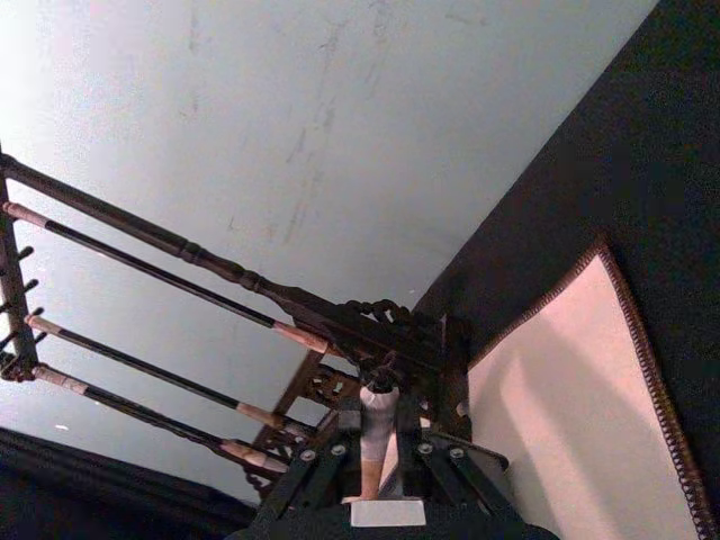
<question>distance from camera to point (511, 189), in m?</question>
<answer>0.374 meters.</answer>
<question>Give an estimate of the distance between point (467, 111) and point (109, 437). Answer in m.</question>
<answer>0.961 meters.</answer>
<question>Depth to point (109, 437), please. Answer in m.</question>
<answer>0.923 meters.</answer>
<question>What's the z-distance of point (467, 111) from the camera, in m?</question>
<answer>0.350 meters.</answer>
